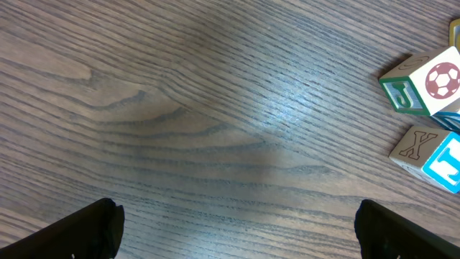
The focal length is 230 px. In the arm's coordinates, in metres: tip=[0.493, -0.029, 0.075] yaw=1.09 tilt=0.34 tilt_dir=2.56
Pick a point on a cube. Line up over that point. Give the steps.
Cube: pixel (420, 85)
Going straight down, the gripper lands at: (226, 163)
Offset right in the picture ≈ 0.114 m
Offset up in the picture ≈ 0.055 m
Picture right, in the arm's axes = (cos(yaw), sin(yaw)) = (cos(1.09), sin(1.09)) = (0.462, 0.887)
Picture up, in the arm's axes = (-sin(yaw), cos(yaw)) = (-0.887, 0.462)
Move = offset right * picture right + offset up * picture up = 0.114 * (0.462, 0.887) + 0.055 * (-0.887, 0.462) = (0.004, 0.127) m
Target = tip + move = (0.493, -0.029) + (0.004, 0.127) = (0.497, 0.098) m
Distance to move = sqrt(0.004^2 + 0.127^2) = 0.127 m
Lined up already (within 0.02 m)? 0.127 >= 0.02, so no
